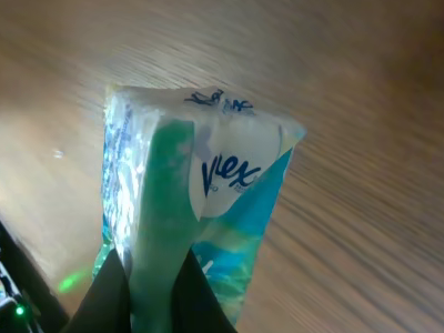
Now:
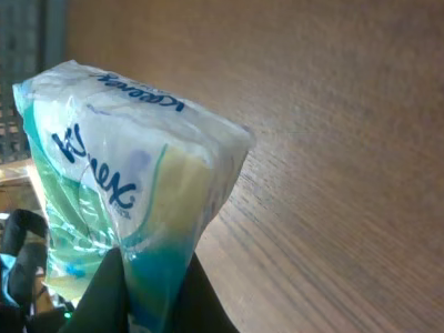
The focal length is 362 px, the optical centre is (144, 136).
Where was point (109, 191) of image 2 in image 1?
moved
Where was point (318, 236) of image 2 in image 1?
[422, 229]
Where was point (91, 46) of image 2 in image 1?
out of view
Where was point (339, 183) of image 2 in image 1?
out of view
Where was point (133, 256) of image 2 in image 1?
moved
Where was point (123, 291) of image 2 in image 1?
on the gripper
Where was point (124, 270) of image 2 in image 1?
on the gripper
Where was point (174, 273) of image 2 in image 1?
on the gripper
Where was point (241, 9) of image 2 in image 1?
out of view
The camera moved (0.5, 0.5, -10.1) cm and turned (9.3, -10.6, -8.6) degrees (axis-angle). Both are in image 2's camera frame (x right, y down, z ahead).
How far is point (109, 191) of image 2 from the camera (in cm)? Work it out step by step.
Match in image 1: it moved, so can't triangulate
Depth ≈ 8.0 cm
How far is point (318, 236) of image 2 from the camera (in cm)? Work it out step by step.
Match in image 1: (422, 229)
Lens distortion: small
With the camera's turn undone = (422, 229) rotated by (-9.3, 10.6, 8.6) degrees = (548, 380)
Shift in x = 548 − 318 = 230 px
Pixels from centre = 548 − 144 = 404 px
Depth = (focal length × move right − pixels from centre × move ahead) ÷ shift = (362 × 0.5 − 404 × (-10.1)) ÷ 230 = (181 − (-4080.4)) ÷ 230 = 4261.4 ÷ 230 = 18.5 cm
